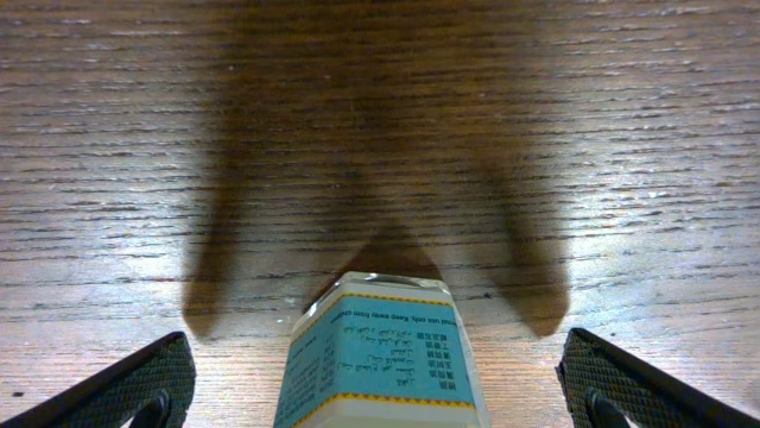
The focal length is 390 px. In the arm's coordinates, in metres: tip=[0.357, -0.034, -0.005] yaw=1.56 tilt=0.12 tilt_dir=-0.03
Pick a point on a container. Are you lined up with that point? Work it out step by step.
Container: at (381, 372)
Going straight down, the gripper lands at: (378, 333)
Offset right in the picture: about 0.001 m
Offset up in the picture: about 0.023 m (measured in the arm's xy plane; from this camera angle, the point appears below the landing spot)
Picture right, in the arm's axes = (cos(yaw), sin(yaw)) = (cos(1.56), sin(1.56)) = (0.011, 1.000)
Picture up, in the arm's axes = (-sin(yaw), cos(yaw)) = (-1.000, 0.011)
Move = offset right * picture right + offset up * picture up = 0.001 * (0.011, 1.000) + 0.023 * (-1.000, 0.011) = (-0.023, 0.001) m
Target = tip + move = (0.357, -0.034) + (-0.023, 0.001) = (0.334, -0.033) m
Distance to move = sqrt((-0.023)^2 + 0.001^2) = 0.023 m
Lined up (within 0.02 m)? 0.023 >= 0.02, so no
